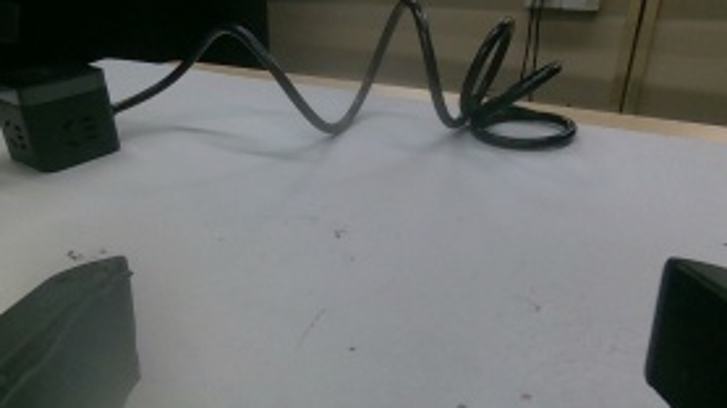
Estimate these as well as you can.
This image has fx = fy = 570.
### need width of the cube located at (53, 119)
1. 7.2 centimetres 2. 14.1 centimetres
1

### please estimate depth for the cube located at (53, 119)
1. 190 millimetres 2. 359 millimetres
2

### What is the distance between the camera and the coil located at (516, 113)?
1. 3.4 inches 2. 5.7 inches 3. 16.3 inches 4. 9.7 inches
3

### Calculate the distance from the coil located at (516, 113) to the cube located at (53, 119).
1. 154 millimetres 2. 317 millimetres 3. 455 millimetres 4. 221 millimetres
2

